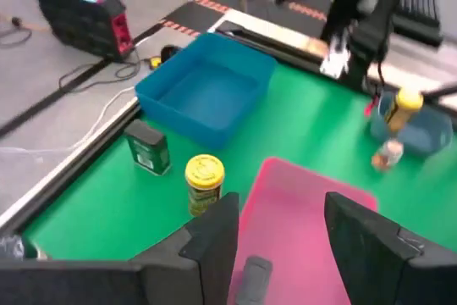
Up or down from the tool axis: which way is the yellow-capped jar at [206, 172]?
down
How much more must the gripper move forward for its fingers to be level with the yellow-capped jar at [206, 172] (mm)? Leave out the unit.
228
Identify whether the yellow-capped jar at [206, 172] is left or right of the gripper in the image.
left
